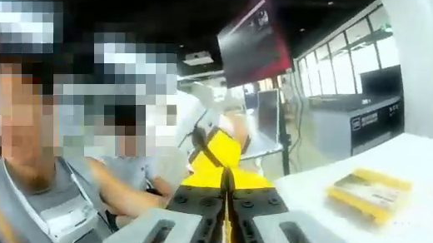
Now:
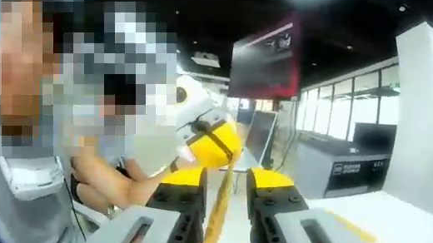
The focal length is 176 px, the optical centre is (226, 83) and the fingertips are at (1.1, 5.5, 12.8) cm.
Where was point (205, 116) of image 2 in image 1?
[201, 121]
